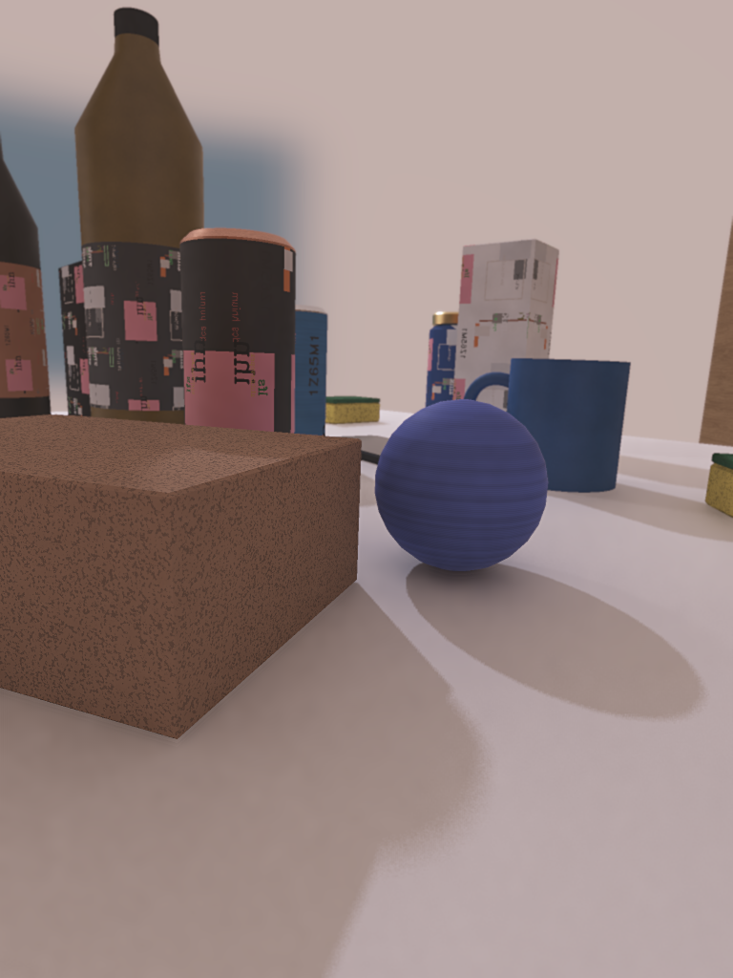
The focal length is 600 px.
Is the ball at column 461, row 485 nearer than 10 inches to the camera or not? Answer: Yes.
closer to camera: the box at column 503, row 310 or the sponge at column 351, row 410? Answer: The box is closer.
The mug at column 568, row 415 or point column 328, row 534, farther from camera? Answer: The mug at column 568, row 415 is deeper.
